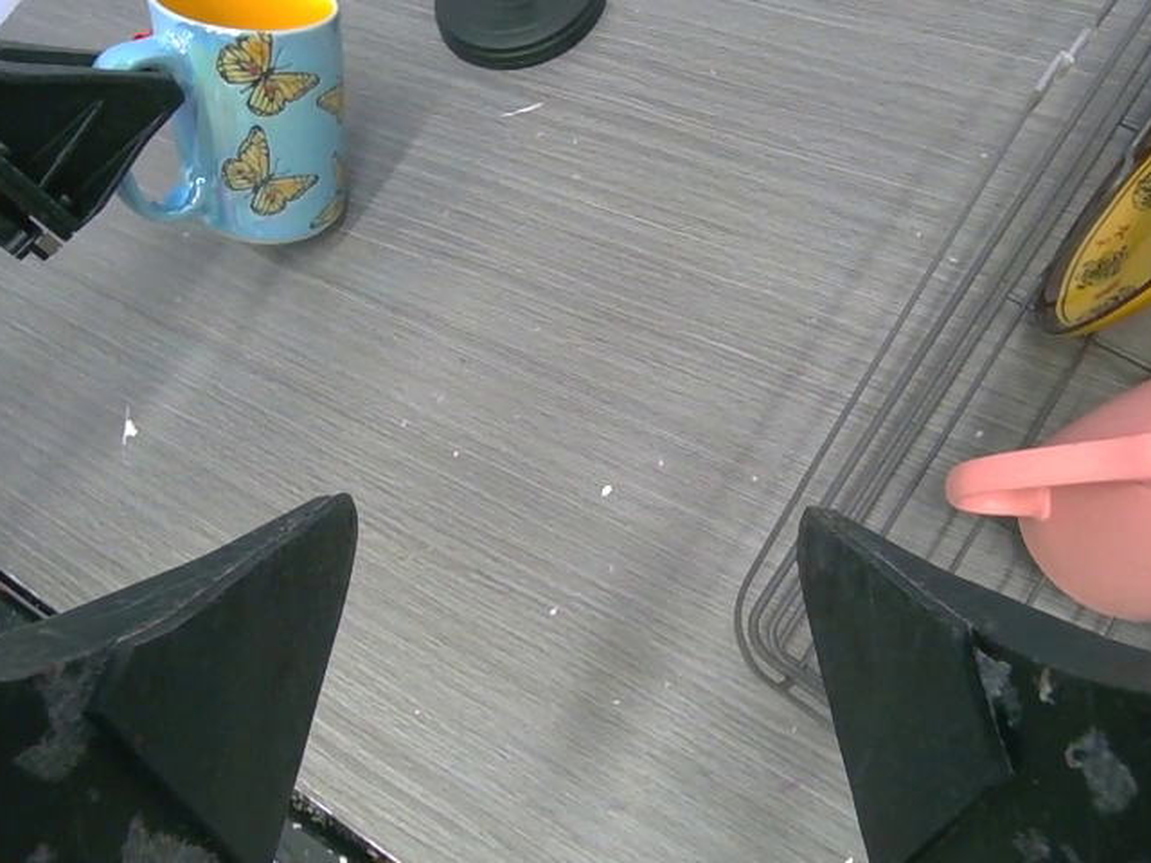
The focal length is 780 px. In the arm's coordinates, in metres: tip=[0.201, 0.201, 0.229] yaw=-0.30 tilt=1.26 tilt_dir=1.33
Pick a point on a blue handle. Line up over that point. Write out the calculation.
Blue handle: pixel (139, 54)
Spot straight below the gripper: (675, 645)
Error right in the image ≈ -0.207 m
Error up in the image ≈ 0.235 m
Image right, in the arm's axes = (cos(yaw), sin(yaw)) = (cos(-0.30), sin(-0.30)) = (0.955, -0.296)
Image up, in the arm's axes = (-sin(yaw), cos(yaw)) = (0.296, 0.955)
Move = error right × image right + error up × image up = -0.207 × (0.955, -0.296) + 0.235 × (0.296, 0.955) = (-0.128, 0.286) m
Goal = tip + move = (0.201, 0.201) + (-0.128, 0.286) = (0.073, 0.487) m
Distance to move = √((-0.128)² + 0.286²) = 0.313 m
Lined up already (within 0.02 m)? 0.313 ≥ 0.02, so no
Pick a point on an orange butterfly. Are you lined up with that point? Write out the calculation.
Orange butterfly: pixel (249, 175)
Spot straight below the gripper: (675, 645)
Error right in the image ≈ -0.194 m
Error up in the image ≈ 0.222 m
Image right, in the arm's axes = (cos(yaw), sin(yaw)) = (cos(-0.30), sin(-0.30)) = (0.955, -0.296)
Image up, in the arm's axes = (-sin(yaw), cos(yaw)) = (0.296, 0.955)
Move = error right × image right + error up × image up = -0.194 × (0.955, -0.296) + 0.222 × (0.296, 0.955) = (-0.120, 0.269) m
Goal = tip + move = (0.201, 0.201) + (-0.120, 0.269) = (0.081, 0.470) m
Distance to move = √((-0.120)² + 0.269²) = 0.295 m
Lined up (within 0.02 m)? 0.295 ≥ 0.02, so no
